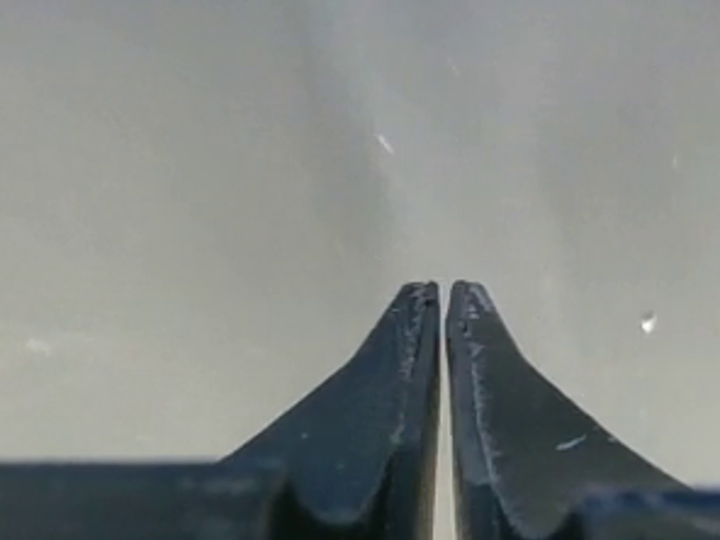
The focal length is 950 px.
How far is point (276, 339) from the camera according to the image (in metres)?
0.206

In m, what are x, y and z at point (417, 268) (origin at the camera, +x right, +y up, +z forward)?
(0.012, 0.000, 0.197)

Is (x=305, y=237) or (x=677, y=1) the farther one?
(x=305, y=237)

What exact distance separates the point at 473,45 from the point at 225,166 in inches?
2.19

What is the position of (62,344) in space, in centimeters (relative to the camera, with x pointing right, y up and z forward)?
(-6.4, -1.5, 21.2)

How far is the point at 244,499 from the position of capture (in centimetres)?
3.5

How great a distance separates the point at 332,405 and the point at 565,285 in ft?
0.357

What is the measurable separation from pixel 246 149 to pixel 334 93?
0.84 inches

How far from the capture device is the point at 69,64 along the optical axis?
0.191 m

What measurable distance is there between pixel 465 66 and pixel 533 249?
0.040 metres

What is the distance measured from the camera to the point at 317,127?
0.622 ft

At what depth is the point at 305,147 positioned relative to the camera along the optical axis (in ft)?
0.627

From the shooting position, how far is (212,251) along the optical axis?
201mm

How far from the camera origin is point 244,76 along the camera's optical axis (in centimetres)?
18.8

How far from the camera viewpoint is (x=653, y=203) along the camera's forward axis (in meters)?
0.187

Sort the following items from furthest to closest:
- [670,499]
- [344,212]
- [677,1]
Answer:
[344,212] → [677,1] → [670,499]

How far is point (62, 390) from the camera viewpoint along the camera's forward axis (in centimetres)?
21.5

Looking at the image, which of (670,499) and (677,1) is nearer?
(670,499)

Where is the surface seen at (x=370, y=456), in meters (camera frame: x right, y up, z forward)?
(0.001, -0.016, 0.083)

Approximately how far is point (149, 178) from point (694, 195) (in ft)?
0.363

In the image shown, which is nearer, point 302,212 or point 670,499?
point 670,499

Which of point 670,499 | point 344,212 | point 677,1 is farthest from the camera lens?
point 344,212

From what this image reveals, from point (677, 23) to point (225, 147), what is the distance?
3.64 inches
